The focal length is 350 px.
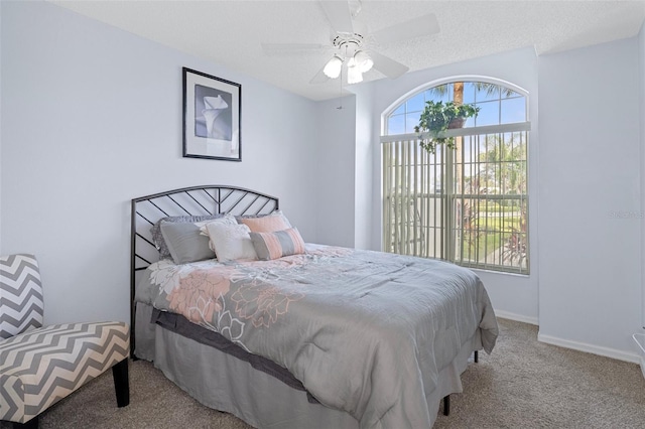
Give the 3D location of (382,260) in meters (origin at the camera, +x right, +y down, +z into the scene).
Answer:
(0.48, 0.37, 2.79)

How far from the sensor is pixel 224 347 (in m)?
2.11

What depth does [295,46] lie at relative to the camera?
2338 mm

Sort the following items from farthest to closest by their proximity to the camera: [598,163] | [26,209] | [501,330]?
1. [501,330]
2. [598,163]
3. [26,209]

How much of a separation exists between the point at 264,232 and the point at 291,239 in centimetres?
27

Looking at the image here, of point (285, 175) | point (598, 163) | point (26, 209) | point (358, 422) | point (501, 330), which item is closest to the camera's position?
point (358, 422)

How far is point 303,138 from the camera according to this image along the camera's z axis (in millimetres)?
4609

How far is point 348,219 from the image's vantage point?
14.9 feet

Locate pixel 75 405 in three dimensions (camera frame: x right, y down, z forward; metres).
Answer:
(-1.50, 1.16, 2.11)

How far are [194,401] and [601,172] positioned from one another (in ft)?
11.7

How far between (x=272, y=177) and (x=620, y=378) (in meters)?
3.60

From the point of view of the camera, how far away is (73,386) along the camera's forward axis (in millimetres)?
1785

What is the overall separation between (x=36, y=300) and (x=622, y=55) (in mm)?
4642

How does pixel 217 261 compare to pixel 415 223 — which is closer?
pixel 217 261

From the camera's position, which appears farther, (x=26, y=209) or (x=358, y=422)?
(x=26, y=209)

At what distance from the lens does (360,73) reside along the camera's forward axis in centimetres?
239

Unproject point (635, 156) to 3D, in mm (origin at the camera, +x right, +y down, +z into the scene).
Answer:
(2490, -461, 2770)

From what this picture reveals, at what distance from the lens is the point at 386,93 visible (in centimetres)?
473

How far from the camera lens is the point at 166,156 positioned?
122 inches

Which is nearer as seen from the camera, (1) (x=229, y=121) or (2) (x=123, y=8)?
(2) (x=123, y=8)

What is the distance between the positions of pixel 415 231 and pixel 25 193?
3.91m

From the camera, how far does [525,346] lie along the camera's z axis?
10.0 ft

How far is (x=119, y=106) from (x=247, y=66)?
1307 mm
